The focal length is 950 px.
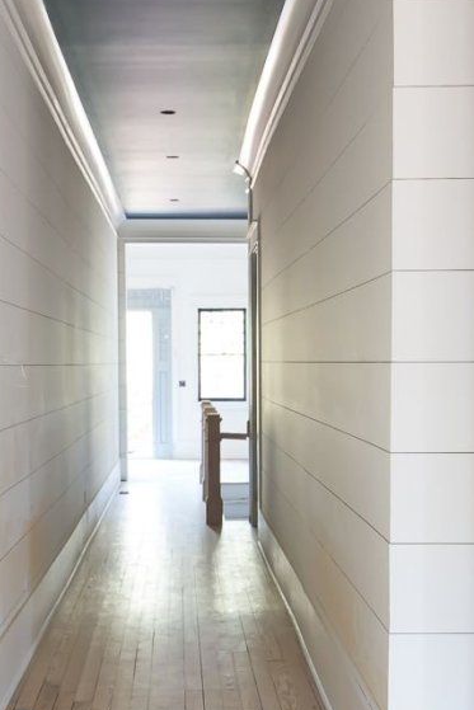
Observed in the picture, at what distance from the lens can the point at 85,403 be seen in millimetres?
6811

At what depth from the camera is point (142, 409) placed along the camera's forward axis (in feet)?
44.1

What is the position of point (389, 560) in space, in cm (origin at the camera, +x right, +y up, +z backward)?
(41, -55, -252)

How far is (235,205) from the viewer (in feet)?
30.7

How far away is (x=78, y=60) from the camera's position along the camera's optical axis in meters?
4.81

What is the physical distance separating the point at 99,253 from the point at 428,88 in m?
5.68

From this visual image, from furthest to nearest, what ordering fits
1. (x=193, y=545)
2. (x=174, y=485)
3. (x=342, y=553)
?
(x=174, y=485), (x=193, y=545), (x=342, y=553)

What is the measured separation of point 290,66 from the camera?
468cm

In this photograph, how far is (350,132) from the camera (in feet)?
10.3

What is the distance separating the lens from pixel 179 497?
941 cm

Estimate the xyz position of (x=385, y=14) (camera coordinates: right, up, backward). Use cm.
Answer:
(40, 92, -263)

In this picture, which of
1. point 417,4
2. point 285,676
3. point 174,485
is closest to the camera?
point 417,4

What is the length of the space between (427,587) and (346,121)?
5.16 ft

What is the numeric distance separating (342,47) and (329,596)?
1974mm

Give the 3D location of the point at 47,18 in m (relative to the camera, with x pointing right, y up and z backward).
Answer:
(-0.84, 1.49, -4.24)

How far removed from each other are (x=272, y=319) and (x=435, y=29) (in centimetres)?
342

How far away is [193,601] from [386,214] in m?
3.18

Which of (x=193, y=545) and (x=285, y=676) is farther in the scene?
(x=193, y=545)

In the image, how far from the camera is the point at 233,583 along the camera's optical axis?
18.4ft

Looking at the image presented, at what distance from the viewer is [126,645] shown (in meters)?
4.31

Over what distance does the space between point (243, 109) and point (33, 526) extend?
114 inches

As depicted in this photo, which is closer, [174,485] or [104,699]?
[104,699]

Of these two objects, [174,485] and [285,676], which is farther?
[174,485]
